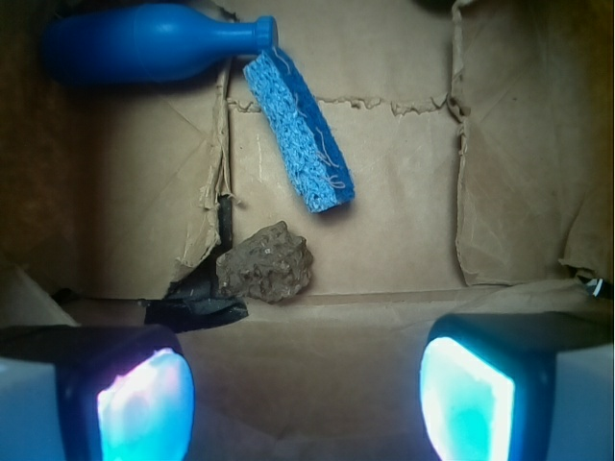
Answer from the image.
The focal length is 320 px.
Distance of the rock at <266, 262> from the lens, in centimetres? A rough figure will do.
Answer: approximately 13 cm
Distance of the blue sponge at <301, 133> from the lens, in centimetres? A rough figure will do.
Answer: approximately 12 cm
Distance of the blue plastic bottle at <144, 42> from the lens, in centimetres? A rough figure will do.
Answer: approximately 13 cm
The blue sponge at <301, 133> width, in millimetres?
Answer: approximately 21 mm
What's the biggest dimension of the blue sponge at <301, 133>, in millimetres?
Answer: approximately 69 mm
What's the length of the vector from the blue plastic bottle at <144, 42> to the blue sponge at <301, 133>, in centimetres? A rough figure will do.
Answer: approximately 8 cm
